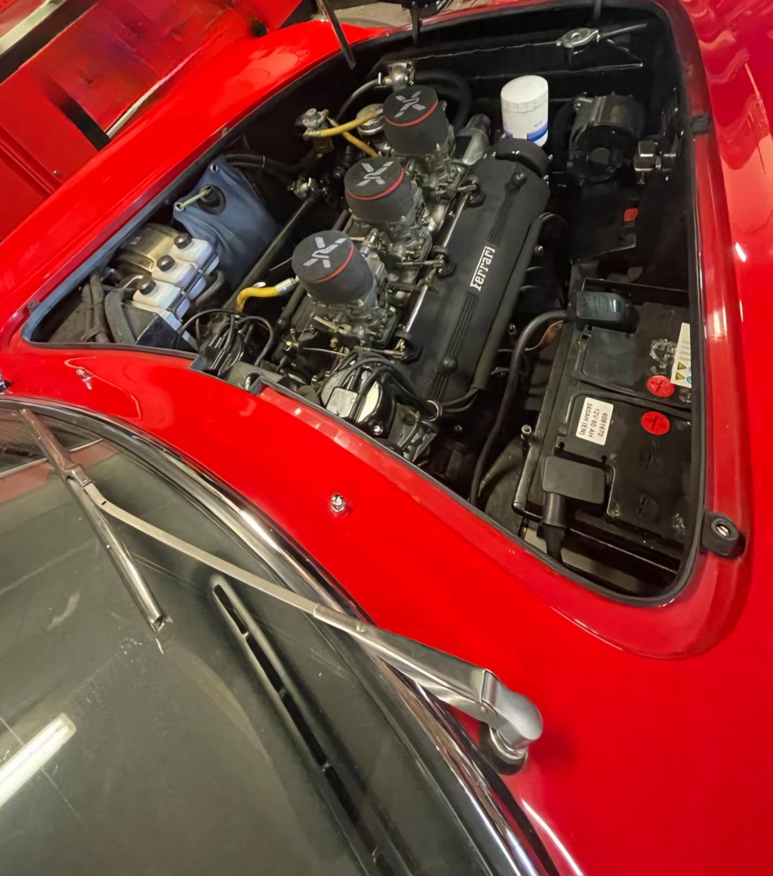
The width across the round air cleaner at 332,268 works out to 104 mm.
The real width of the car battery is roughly 176 mm.
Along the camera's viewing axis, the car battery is 767 mm out.
